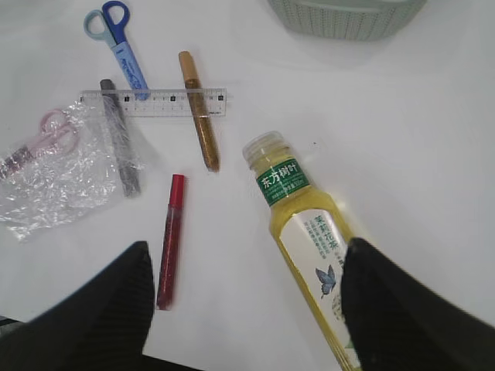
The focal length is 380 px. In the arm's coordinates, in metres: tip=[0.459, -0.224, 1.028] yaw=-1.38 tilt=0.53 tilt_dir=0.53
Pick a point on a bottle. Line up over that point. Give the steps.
Bottle: pixel (310, 231)
Going straight down, the gripper lands at: (285, 218)
Gap right in the picture ≈ 0.020 m
Gap up in the picture ≈ -0.009 m
Picture right, in the arm's axes = (cos(yaw), sin(yaw)) = (cos(-1.38), sin(-1.38)) = (0.190, -0.982)
Picture up, in the arm's axes = (-sin(yaw), cos(yaw)) = (0.982, 0.190)
Move = gap right × picture right + gap up × picture up = 0.020 × (0.190, -0.982) + (-0.009) × (0.982, 0.190) = (-0.005, -0.021) m
New position = tip + move = (0.459, -0.224) + (-0.005, -0.021) = (0.454, -0.245) m
Distance to move = √((-0.005)² + (-0.021)²) = 0.022 m
Lined up already (within 0.02 m)? 0.022 ≥ 0.02, so no
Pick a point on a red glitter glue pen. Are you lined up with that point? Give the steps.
Red glitter glue pen: pixel (174, 216)
Going straight down, the gripper lands at: (285, 218)
Gap right in the picture ≈ -0.112 m
Gap up in the picture ≈ 0.000 m
Picture right, in the arm's axes = (cos(yaw), sin(yaw)) = (cos(-1.38), sin(-1.38)) = (0.190, -0.982)
Picture up, in the arm's axes = (-sin(yaw), cos(yaw)) = (0.982, 0.190)
Move = gap right × picture right + gap up × picture up = -0.112 × (0.190, -0.982) + 0.000 × (0.982, 0.190) = (-0.021, 0.110) m
New position = tip + move = (0.459, -0.224) + (-0.021, 0.110) = (0.438, -0.114) m
Distance to move = √((-0.021)² + 0.110²) = 0.112 m
Lined up (within 0.02 m)? 0.112 ≥ 0.02, so no
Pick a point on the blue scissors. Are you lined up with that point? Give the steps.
Blue scissors: pixel (112, 35)
Going straight down, the gripper lands at: (285, 218)
Gap right in the picture ≈ -0.194 m
Gap up in the picture ≈ 0.198 m
Picture right, in the arm's axes = (cos(yaw), sin(yaw)) = (cos(-1.38), sin(-1.38)) = (0.190, -0.982)
Picture up, in the arm's axes = (-sin(yaw), cos(yaw)) = (0.982, 0.190)
Move = gap right × picture right + gap up × picture up = -0.194 × (0.190, -0.982) + 0.198 × (0.982, 0.190) = (0.158, 0.228) m
New position = tip + move = (0.459, -0.224) + (0.158, 0.228) = (0.617, 0.004) m
Distance to move = √(0.158² + 0.228²) = 0.277 m
Lined up (within 0.02 m)? 0.277 ≥ 0.02, so no
